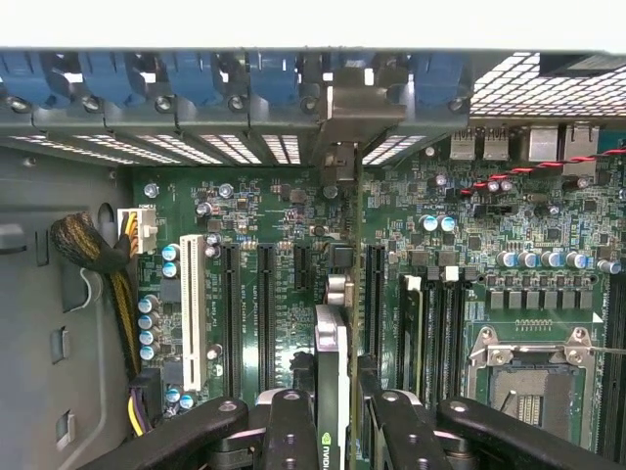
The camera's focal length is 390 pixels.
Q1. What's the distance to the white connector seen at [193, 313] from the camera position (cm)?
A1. Somewhere near 21.1 cm.

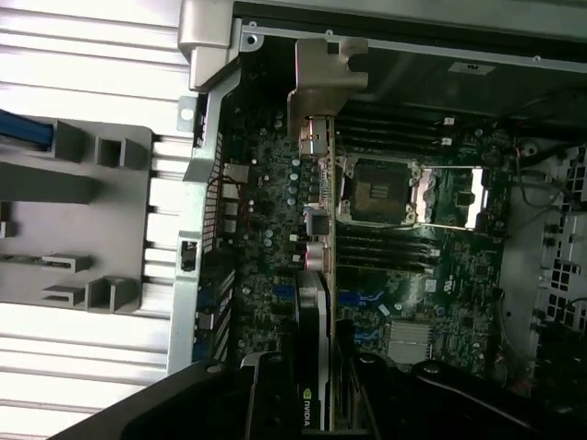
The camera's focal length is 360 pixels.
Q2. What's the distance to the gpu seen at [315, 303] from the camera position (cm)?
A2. Somewhere near 14.3 cm.

